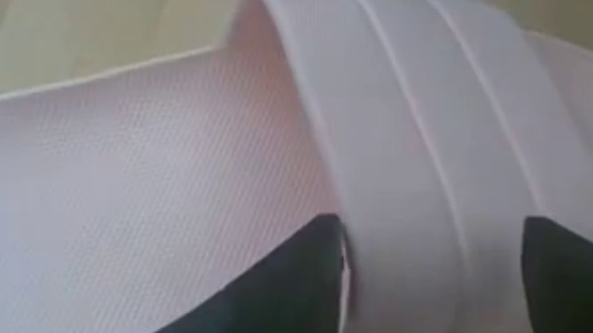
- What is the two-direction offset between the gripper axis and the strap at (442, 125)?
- 0.002 m right and 0.021 m up
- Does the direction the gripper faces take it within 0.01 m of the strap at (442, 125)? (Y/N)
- N
